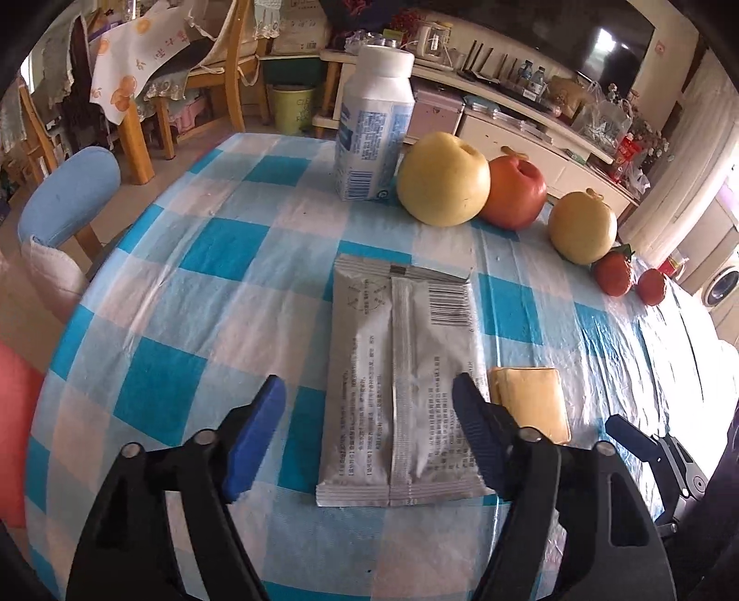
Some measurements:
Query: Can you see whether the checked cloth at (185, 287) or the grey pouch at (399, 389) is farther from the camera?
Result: The checked cloth
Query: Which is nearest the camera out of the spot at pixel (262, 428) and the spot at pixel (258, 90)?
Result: The spot at pixel (262, 428)
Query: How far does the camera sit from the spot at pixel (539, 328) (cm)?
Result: 19.6 centimetres
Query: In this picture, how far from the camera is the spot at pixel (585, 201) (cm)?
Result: 21.0 centimetres
